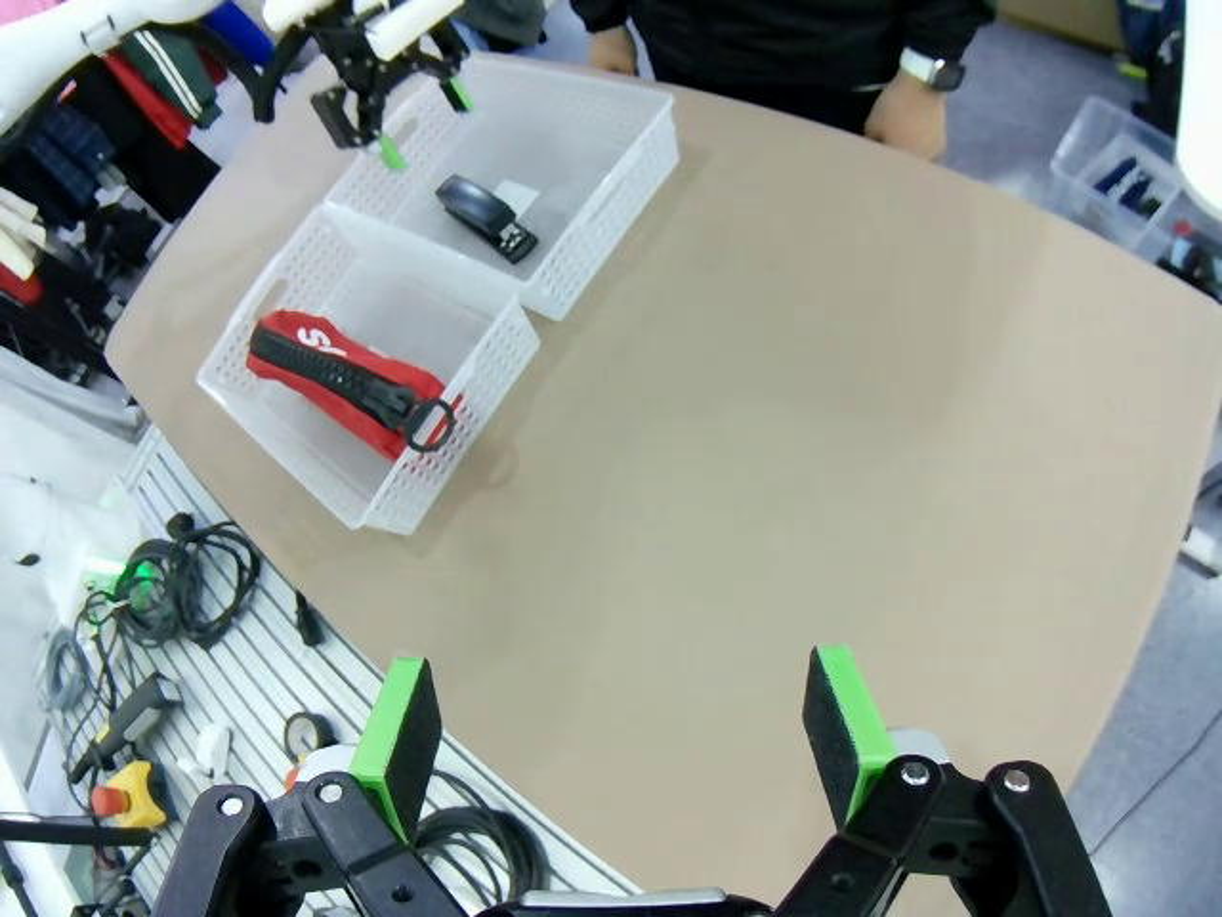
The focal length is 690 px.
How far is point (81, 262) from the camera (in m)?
2.743
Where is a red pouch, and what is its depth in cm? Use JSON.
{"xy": [371, 392], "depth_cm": 47.9}
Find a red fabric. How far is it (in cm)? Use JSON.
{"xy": [167, 119], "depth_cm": 141.0}
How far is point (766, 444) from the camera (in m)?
0.478
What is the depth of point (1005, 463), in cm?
42.1
